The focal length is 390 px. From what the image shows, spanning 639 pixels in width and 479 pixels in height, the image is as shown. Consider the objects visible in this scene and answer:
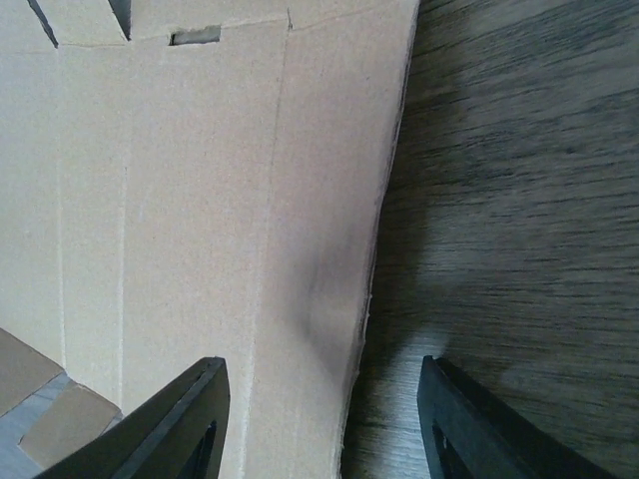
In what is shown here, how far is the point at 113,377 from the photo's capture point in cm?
19.5

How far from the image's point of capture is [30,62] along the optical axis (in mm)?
205

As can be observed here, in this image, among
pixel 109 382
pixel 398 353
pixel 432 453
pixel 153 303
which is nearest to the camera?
pixel 432 453

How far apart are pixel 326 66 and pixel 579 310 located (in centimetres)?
8.5

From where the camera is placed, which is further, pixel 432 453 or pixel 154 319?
pixel 154 319

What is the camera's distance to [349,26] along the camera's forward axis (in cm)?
10.0

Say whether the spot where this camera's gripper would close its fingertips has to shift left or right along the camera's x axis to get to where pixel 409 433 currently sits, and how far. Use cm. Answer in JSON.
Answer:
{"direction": "right", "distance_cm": 2.3}

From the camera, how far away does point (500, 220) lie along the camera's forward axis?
0.281 feet

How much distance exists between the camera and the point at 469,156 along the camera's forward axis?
0.088m

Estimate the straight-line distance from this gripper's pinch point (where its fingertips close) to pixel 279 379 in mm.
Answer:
36

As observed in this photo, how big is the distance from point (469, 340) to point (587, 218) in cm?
3.7

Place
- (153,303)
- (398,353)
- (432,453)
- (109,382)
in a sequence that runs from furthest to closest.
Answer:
(109,382)
(153,303)
(398,353)
(432,453)

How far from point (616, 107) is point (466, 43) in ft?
0.107

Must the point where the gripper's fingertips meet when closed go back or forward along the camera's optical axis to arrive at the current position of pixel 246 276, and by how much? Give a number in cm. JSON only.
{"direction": "forward", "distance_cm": 3.7}

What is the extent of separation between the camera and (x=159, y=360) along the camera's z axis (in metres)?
0.169

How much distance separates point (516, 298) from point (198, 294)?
0.110 metres

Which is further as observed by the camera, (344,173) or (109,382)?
(109,382)

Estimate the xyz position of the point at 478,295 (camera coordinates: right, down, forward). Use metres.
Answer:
(0.037, 0.013, 0.090)

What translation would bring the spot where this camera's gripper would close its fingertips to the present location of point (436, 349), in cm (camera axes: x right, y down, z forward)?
(2.8, -0.7, 0.2)

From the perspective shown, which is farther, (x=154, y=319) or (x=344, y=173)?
(x=154, y=319)

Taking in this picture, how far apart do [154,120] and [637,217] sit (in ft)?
0.514

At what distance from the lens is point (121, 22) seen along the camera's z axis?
6.25 inches

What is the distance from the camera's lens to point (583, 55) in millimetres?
74

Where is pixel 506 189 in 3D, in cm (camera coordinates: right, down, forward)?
(4.1, -1.1, 8.4)

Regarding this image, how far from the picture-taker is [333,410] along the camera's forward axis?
0.114 meters

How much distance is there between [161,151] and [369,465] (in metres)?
0.134

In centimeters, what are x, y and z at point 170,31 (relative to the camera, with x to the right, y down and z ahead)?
(-5.5, -7.8, 14.4)
